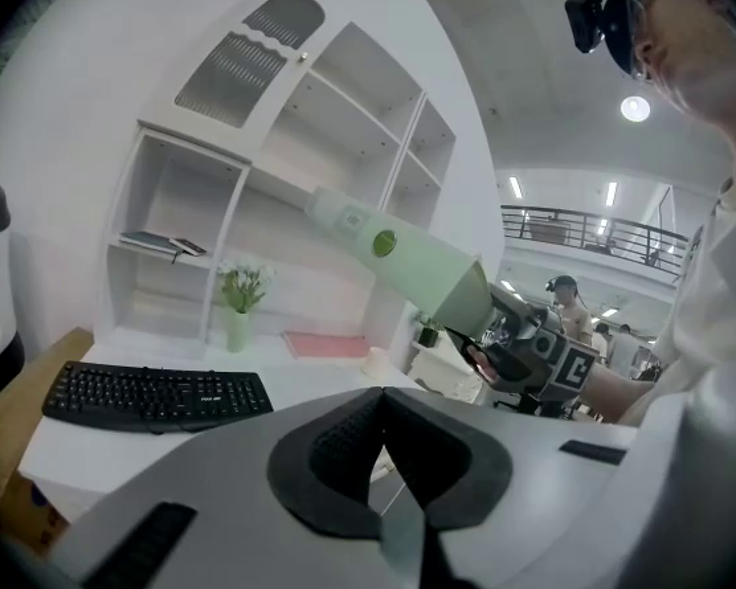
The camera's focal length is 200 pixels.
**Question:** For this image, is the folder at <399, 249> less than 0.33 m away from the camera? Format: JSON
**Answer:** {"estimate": true}

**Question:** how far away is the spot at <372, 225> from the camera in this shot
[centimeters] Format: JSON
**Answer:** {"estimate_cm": 21.1}

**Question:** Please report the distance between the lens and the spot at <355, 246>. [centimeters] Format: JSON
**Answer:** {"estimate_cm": 22.7}

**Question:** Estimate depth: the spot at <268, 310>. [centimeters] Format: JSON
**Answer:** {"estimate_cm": 72.5}

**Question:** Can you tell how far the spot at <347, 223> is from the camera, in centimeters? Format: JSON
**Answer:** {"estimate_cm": 24.5}

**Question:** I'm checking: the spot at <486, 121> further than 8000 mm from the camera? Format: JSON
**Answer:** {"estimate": false}

